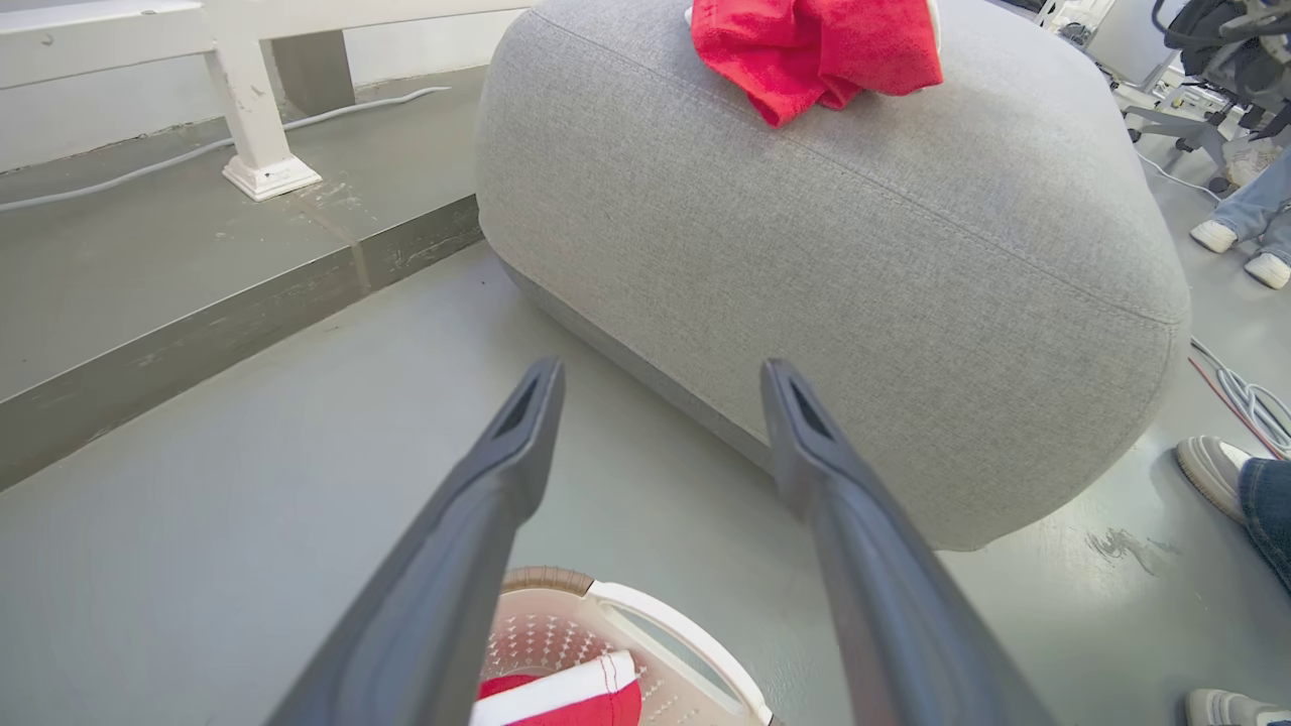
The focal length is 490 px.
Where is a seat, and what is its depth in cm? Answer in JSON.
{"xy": [858, 261], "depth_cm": 29.6}
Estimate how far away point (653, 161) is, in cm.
33.8
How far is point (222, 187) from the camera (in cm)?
51.6
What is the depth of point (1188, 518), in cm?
61.9
